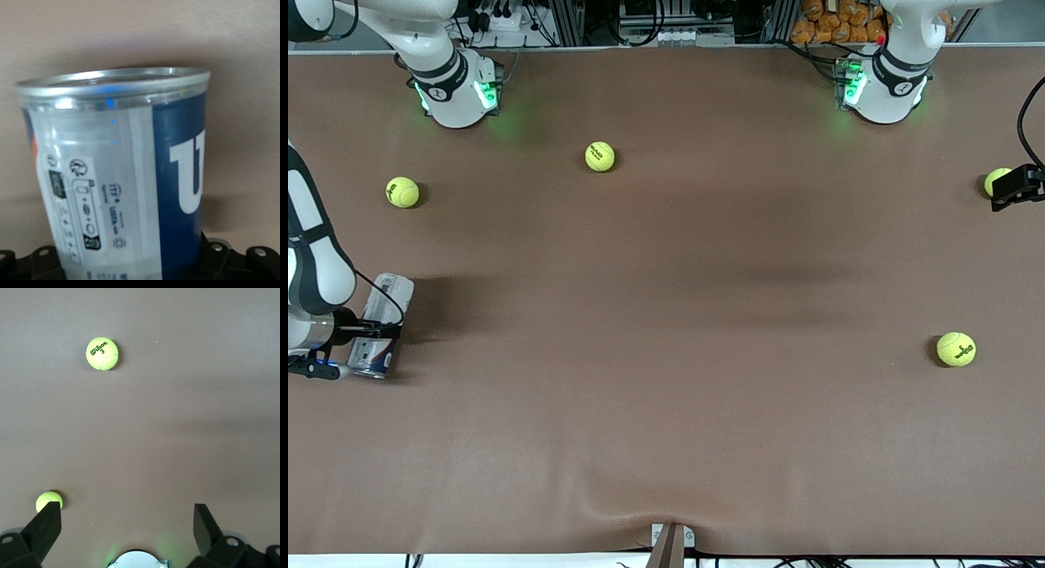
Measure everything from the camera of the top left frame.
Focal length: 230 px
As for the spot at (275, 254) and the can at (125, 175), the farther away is the spot at (275, 254).
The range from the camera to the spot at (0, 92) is 15.1 centimetres.
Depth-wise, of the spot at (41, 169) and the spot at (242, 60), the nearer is the spot at (41, 169).
